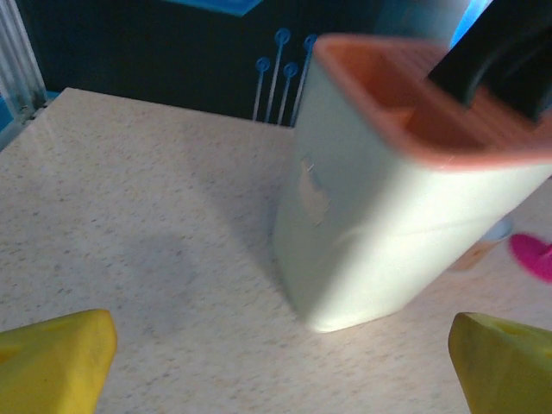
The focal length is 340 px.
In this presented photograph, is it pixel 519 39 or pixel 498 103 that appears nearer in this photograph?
pixel 519 39

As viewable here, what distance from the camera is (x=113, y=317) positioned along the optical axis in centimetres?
27.2

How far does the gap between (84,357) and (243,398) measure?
0.656 ft

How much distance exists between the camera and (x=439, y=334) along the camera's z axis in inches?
12.32

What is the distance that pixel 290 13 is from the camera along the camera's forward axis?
0.405m

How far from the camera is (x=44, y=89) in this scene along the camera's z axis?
481 mm

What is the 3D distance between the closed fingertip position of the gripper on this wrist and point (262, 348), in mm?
202

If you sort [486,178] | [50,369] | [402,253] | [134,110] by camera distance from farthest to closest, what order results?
1. [134,110]
2. [402,253]
3. [486,178]
4. [50,369]

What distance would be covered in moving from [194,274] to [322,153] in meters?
0.173

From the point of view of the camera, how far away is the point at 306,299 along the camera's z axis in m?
0.276

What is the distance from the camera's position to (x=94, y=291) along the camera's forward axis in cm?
28.4

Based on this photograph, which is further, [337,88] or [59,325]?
[337,88]

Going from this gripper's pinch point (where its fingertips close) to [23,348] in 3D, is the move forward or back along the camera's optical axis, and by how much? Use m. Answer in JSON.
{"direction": "back", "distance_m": 0.022}

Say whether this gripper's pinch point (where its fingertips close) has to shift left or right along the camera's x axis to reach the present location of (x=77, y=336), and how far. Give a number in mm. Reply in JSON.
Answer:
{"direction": "left", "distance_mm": 49}

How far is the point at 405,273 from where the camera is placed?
0.780 ft

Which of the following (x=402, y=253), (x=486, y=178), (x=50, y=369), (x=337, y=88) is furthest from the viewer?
(x=402, y=253)

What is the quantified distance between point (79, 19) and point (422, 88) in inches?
17.41

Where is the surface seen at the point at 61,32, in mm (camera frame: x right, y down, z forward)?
(-284, -231, 441)

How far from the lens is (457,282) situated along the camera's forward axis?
1.176ft

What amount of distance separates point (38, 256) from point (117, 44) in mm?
302

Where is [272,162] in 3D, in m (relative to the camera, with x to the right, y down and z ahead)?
(-0.005, -0.057, 0.439)

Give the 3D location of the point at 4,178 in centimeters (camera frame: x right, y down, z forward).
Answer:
(-28.3, -2.9, 34.7)

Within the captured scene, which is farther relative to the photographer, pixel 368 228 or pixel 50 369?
pixel 368 228

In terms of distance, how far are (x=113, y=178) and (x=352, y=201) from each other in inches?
11.49

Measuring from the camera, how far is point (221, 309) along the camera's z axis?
0.962 feet

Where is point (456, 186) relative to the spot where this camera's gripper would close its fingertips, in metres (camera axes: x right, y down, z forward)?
(0.086, -0.044, 0.068)

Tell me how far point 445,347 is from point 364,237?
0.630 ft
